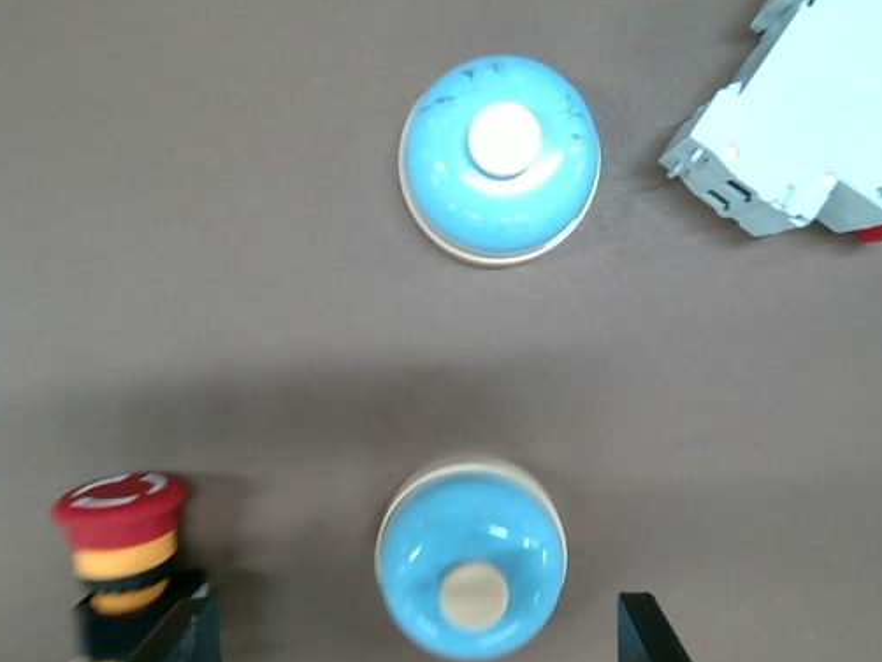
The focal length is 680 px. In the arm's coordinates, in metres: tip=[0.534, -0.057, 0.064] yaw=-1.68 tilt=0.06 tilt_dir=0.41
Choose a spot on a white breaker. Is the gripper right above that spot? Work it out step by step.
White breaker: pixel (842, 125)
Going straight down, the gripper lands at: (428, 552)
Offset right in the picture ≈ 0.118 m
Offset up in the picture ≈ 0.122 m
Picture right, in the arm's axes = (cos(yaw), sin(yaw)) = (cos(-1.68), sin(-1.68)) = (-0.109, -0.994)
Picture up, in the arm's axes = (-sin(yaw), cos(yaw)) = (0.994, -0.109)
Move = offset right × picture right + offset up × picture up = 0.118 × (-0.109, -0.994) + 0.122 × (0.994, -0.109) = (0.108, -0.131) m
New position = tip + move = (0.534, -0.057) + (0.108, -0.131) = (0.642, -0.188) m
Distance to move = √(0.108² + (-0.131)²) = 0.170 m
Lined up (within 0.02 m)? 0.170 ≥ 0.02, so no
